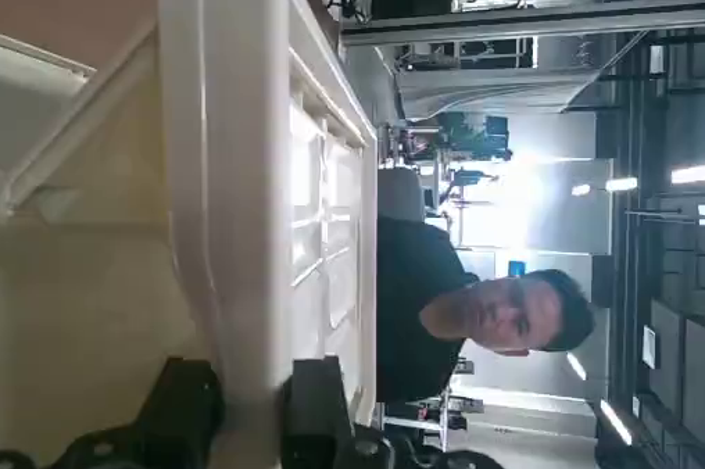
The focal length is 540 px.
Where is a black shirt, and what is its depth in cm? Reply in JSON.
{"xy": [419, 267], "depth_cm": 134.1}
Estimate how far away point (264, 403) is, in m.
0.12
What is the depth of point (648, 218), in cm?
574.3
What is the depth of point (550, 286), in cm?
119.6
